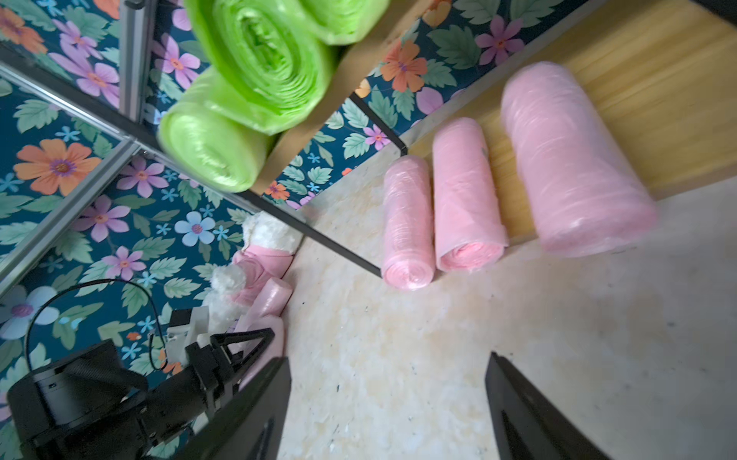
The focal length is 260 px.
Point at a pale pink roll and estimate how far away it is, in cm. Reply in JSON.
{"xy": [592, 205], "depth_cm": 13.3}
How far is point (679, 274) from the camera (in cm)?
13.4
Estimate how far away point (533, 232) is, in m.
0.192
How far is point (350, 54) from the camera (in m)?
0.108
